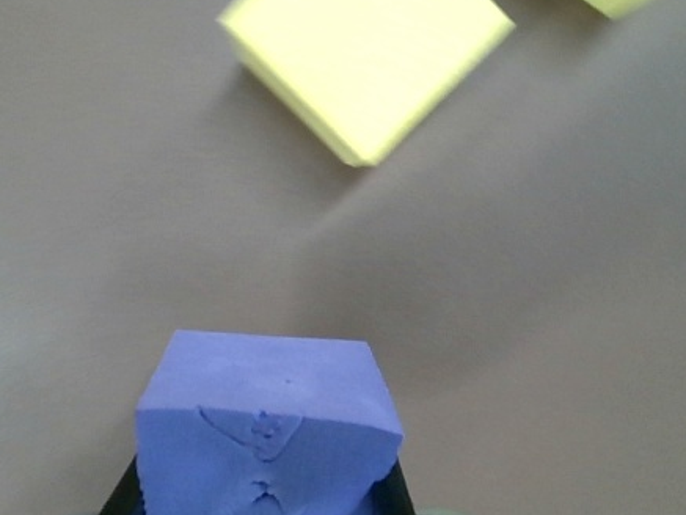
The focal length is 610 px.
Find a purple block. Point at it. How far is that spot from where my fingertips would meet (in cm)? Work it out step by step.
Where the fingertips would meet: pixel (264, 476), depth ≈ 16.4 cm
Purple block: pixel (267, 434), depth ≈ 13.3 cm
Ahead = object depth - fingertip depth = 13.3 - 16.4 = -3.1 cm
Right of the fingertips ≈ 0.3 cm
Down from the fingertips ≈ -2.0 cm
Distance = sqrt(ahead^2 + right^2 + down^2) = sqrt((-3.1)^2 + 0.3^2 + (-2.0)^2) = 3.7 cm
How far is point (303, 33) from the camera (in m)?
0.179
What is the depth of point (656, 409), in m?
0.261
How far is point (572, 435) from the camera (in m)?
0.262
